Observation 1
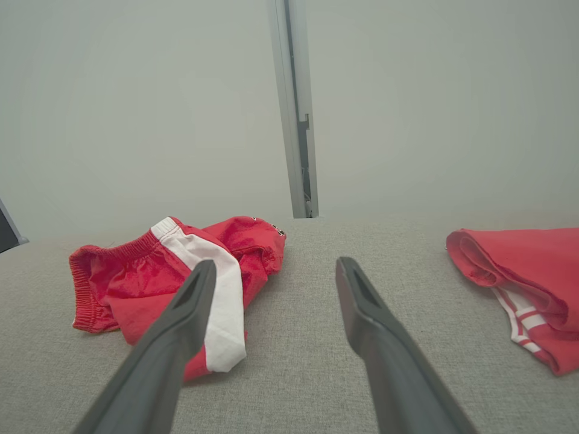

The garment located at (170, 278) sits 25.4cm from the camera.
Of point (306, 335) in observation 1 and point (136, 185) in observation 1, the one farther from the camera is point (136, 185) in observation 1.
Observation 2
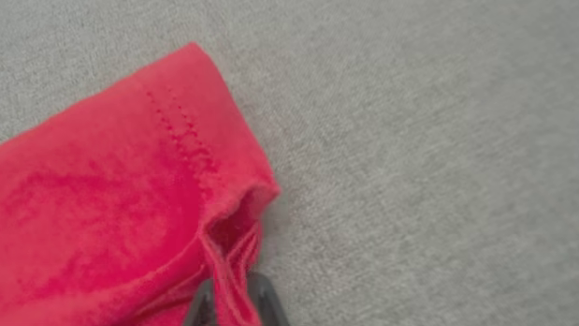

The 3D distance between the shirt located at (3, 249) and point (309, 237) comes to 6.5cm.
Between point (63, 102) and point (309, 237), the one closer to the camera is point (309, 237).
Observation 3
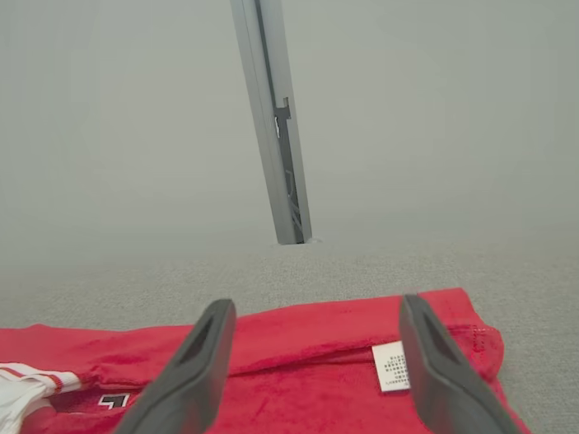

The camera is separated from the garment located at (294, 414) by 21.6cm.
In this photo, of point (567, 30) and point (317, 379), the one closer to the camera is point (317, 379).
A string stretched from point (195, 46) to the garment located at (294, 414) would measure 62.3cm.
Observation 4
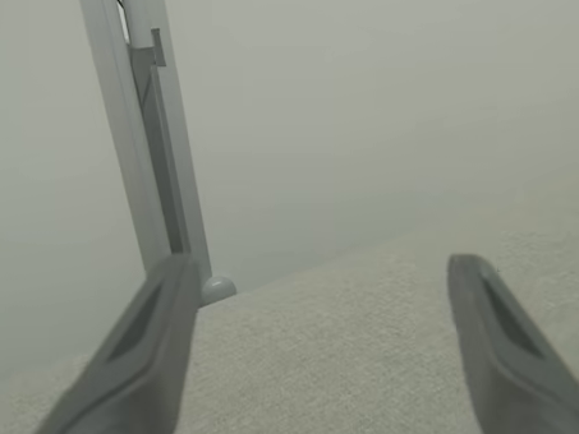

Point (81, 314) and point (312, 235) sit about 25.9cm from each other.
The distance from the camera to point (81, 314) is 60.9cm.
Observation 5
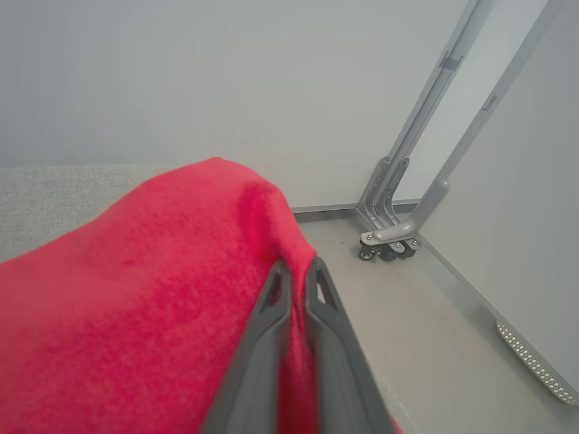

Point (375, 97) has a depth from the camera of 62.5cm.
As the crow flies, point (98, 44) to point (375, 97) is 48.2cm.
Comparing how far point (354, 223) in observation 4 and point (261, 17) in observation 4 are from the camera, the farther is point (354, 223) in observation 4.
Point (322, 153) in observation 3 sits 73.0cm from the camera.
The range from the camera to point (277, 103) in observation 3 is 71.6cm.
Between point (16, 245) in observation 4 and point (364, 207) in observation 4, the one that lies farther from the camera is point (364, 207) in observation 4.
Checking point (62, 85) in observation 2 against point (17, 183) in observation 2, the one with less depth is point (17, 183) in observation 2.
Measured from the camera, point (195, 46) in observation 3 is 69.0cm away.
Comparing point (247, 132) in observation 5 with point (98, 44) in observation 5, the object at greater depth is point (247, 132) in observation 5.
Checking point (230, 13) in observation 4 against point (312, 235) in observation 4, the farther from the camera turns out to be point (312, 235) in observation 4.
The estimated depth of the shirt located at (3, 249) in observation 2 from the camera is 9.0cm.
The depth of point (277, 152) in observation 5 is 62.4cm.
